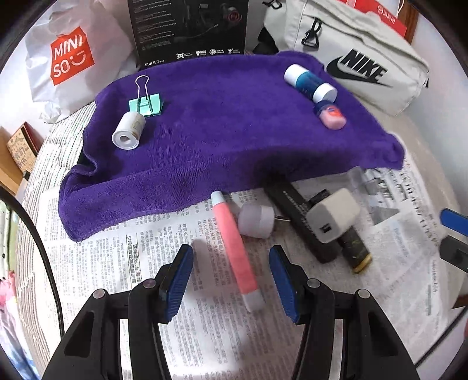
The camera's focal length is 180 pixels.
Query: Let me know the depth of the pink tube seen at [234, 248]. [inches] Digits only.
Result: 4.4
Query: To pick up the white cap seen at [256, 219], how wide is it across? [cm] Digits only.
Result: 2.5
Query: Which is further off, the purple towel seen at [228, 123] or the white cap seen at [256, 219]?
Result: purple towel
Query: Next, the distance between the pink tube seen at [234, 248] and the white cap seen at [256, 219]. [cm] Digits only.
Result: 2.4
